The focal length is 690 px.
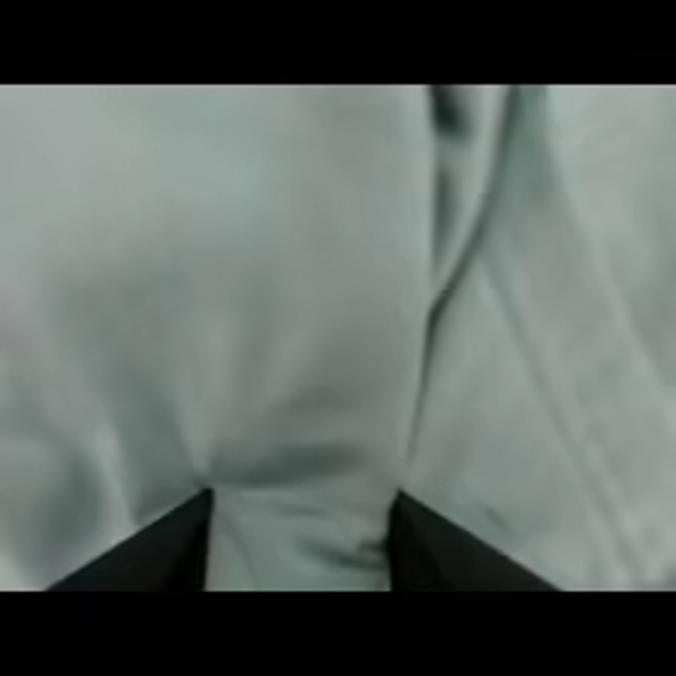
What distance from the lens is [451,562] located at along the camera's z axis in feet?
0.478

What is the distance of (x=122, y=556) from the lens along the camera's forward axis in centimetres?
14.5

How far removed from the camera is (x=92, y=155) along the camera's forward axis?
197 mm

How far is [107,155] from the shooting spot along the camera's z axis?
197 millimetres

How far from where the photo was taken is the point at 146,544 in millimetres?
152

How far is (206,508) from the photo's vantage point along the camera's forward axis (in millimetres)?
183

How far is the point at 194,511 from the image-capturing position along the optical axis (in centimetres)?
17.5

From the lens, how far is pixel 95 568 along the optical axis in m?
0.139
